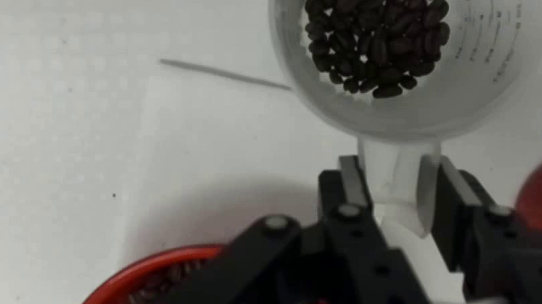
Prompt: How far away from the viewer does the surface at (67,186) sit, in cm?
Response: The range from the camera to the surface at (67,186) is 28.8 centimeters.

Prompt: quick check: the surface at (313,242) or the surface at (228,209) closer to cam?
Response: From the camera's viewpoint, the closer of the surface at (313,242) and the surface at (228,209) is the surface at (313,242).

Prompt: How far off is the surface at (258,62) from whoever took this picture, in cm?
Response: Measured from the camera, the surface at (258,62) is 26.7 centimeters away.

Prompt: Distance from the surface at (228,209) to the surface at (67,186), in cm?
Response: Between the surface at (67,186) and the surface at (228,209), the distance is 9.2 centimeters.

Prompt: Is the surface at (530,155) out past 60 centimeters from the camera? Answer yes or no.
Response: No

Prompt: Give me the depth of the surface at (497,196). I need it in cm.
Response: The surface at (497,196) has a depth from the camera of 27.9 centimeters.

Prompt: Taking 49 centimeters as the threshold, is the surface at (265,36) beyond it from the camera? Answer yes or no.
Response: No

